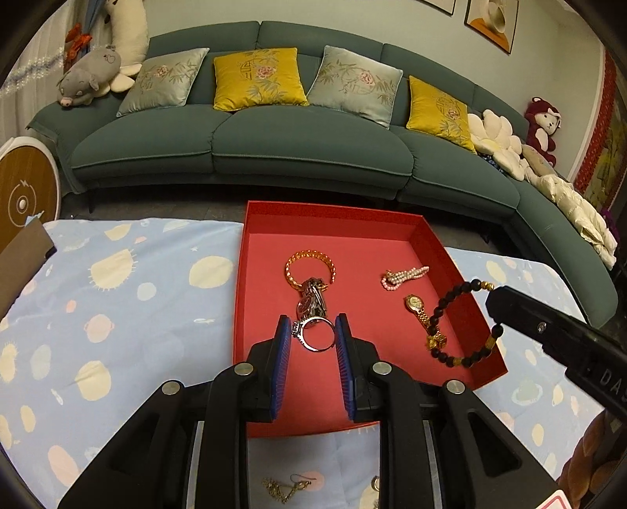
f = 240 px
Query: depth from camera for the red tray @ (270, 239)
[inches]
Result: 11.8 inches
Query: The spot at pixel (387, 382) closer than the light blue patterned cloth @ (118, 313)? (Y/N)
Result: Y
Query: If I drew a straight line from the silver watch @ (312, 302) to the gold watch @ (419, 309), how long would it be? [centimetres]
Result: 12.6 centimetres
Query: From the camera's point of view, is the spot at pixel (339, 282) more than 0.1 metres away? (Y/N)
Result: Y
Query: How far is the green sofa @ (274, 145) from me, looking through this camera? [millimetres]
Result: 693 millimetres
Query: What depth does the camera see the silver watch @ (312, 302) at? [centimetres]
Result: 22.5 centimetres
